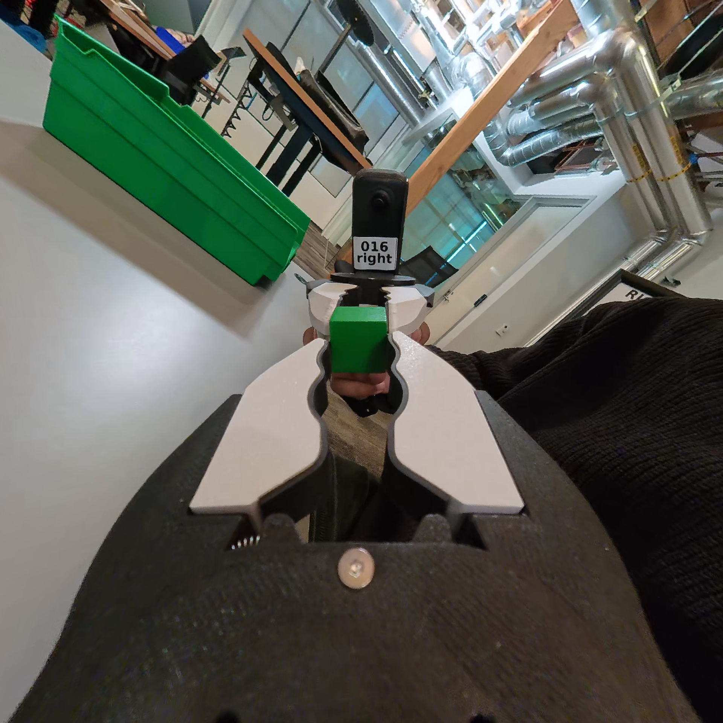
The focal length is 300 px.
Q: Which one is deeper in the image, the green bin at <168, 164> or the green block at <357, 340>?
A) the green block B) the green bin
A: B
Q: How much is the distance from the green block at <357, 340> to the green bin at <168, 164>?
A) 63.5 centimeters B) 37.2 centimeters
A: B
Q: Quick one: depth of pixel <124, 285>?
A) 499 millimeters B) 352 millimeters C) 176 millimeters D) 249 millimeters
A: D
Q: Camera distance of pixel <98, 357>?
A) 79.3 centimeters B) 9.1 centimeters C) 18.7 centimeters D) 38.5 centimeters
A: C
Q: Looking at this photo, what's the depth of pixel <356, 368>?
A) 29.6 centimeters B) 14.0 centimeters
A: B
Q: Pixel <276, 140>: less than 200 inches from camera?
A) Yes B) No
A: A
